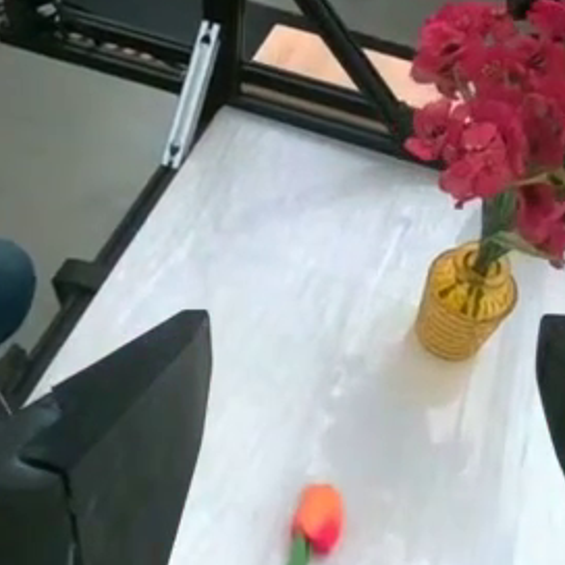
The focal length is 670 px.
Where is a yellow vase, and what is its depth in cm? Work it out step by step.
Position in the image: (466, 306)
Edges: (426, 279), (500, 325)
Span in the image = sqrt((500 - 426)^2 + (325 - 279)^2) = 87 px
Real span: about 6.8 cm
Depth = focal length * real span / span in the image = 670 * 6.8 / 87 = 52.4 cm
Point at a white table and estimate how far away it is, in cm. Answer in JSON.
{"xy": [271, 323], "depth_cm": 57.6}
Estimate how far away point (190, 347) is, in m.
0.087
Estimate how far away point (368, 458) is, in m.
0.508
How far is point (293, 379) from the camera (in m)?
0.544
